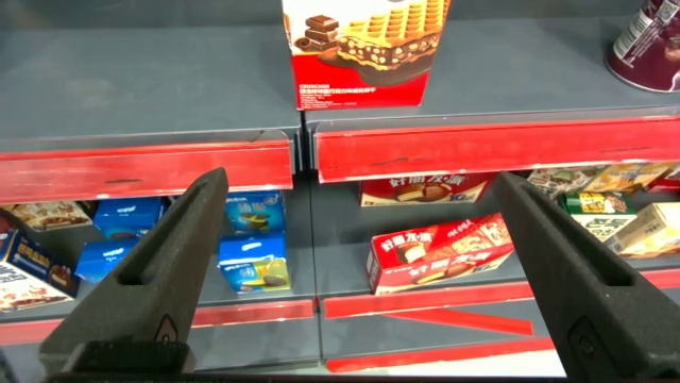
is pixel (294, 363) nearer to camera compared to the red box at (441, 253)
(1) No
(2) Yes
=> 1
What's the camera depth reading for pixel (269, 109)?
(1) 962 millimeters
(2) 279 millimeters
(3) 518 millimeters
(4) 150 millimeters
=> 2
Can you tell how far pixel (443, 77) is from the camera?
(1) 285 millimeters
(2) 437 millimeters
=> 1
Not the pixel distance, the real one: how far is the red box at (441, 253) from pixel (294, 363)?
(1) 284 millimeters
(2) 537 millimeters
=> 2
What is the distance between the camera and pixel (341, 289)?
(1) 587 millimeters
(2) 1354 millimeters
(3) 892 millimeters
(4) 2057 millimeters
=> 1
camera to pixel (334, 46) distance pls
(1) 217 millimeters
(2) 467 millimeters
(3) 1005 millimeters
(4) 2163 millimeters
=> 1
